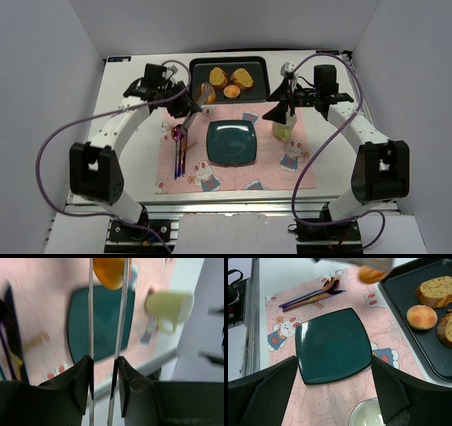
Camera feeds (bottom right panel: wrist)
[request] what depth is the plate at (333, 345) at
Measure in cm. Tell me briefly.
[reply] 34.9cm or so.
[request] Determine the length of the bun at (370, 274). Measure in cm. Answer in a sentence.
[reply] I'd guess 5.1cm.
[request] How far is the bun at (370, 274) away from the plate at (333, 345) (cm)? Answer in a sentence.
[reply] It comes to 18.0cm.
